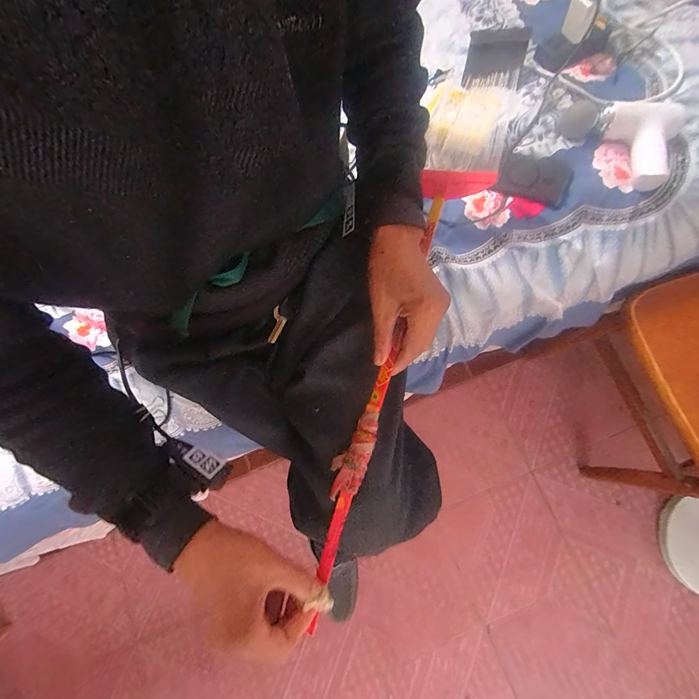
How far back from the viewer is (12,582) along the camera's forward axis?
101.9 centimetres

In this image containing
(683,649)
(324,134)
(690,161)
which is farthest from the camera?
(683,649)

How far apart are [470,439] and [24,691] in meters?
1.425

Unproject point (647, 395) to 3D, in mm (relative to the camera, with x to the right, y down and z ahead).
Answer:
(612, 94, 695)

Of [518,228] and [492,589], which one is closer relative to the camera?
[518,228]

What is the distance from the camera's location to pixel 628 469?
876mm

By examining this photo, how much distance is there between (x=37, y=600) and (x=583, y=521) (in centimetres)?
159.5

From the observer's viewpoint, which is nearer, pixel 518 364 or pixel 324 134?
pixel 324 134

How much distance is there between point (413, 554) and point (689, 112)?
1.089 m

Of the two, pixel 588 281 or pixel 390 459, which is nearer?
pixel 390 459

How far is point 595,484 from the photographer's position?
94.7 centimetres

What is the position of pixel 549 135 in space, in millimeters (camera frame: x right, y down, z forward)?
(328, -352, 557)

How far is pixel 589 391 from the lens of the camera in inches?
37.07

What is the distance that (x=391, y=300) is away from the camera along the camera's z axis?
0.344 m

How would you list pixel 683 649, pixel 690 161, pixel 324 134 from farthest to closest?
pixel 683 649 → pixel 690 161 → pixel 324 134

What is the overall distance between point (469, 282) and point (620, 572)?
3.106 ft

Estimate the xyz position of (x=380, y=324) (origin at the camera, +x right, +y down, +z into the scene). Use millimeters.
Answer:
(33, -27, 364)

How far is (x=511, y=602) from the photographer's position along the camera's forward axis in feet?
2.978

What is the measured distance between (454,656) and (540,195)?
3.651 feet

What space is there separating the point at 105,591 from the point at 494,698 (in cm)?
110.6

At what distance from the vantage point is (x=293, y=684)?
903 mm

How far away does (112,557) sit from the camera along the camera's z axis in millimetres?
1007

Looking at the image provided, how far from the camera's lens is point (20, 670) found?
94.6 cm
